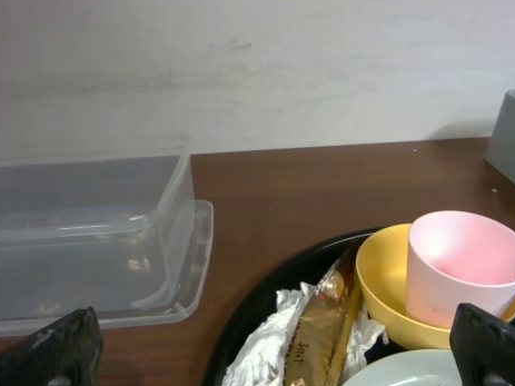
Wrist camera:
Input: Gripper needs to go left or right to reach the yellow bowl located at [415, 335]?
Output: My answer: right.
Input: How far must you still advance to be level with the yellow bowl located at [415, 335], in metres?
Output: 0.109 m along the approach axis.
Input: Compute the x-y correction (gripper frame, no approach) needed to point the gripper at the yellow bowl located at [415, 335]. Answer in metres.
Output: It's 0.094 m right and 0.121 m down in the gripper's frame.
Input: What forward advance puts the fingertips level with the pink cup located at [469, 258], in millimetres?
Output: 159 mm or so.
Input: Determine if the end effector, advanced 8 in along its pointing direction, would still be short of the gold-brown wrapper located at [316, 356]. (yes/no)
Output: No.
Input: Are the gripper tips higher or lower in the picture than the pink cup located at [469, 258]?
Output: The gripper tips are lower in the picture.
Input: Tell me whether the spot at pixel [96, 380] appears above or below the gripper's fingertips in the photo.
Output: The spot at pixel [96, 380] appears below the gripper's fingertips in the photo.
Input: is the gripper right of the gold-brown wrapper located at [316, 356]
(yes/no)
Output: No.
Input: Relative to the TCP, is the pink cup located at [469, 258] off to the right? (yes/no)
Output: Yes.
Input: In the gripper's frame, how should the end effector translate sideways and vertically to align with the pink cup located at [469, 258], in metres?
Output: In the gripper's own frame, pointing the fingers straight at the pink cup located at [469, 258] calls for a shift of 0.148 m right and 0.092 m down.
